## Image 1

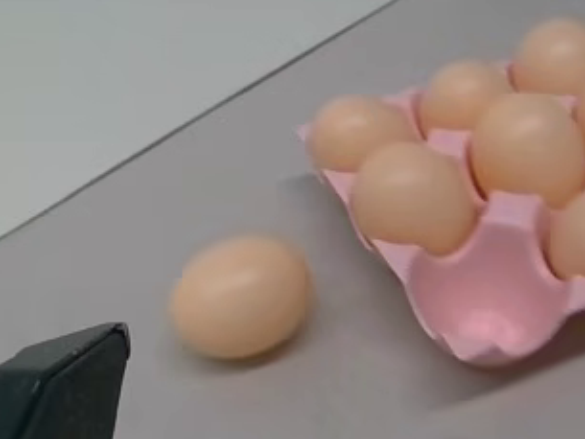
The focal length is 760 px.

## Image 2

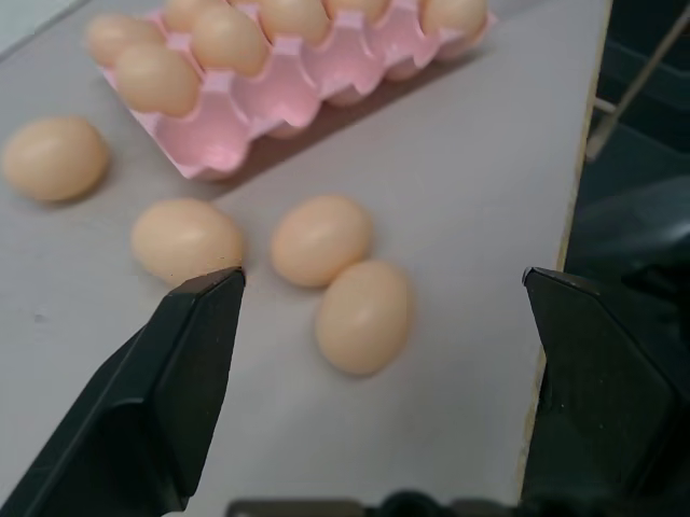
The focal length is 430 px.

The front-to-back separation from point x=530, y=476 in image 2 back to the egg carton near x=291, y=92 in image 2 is 8 centimeters.
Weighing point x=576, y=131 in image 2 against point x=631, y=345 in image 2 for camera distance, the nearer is point x=631, y=345 in image 2.
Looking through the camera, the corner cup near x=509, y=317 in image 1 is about 23 centimeters away.
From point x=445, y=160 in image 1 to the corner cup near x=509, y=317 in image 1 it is 6 centimeters.
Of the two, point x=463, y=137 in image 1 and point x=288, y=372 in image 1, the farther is point x=463, y=137 in image 1.
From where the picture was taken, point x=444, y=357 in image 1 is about 24 centimeters away.
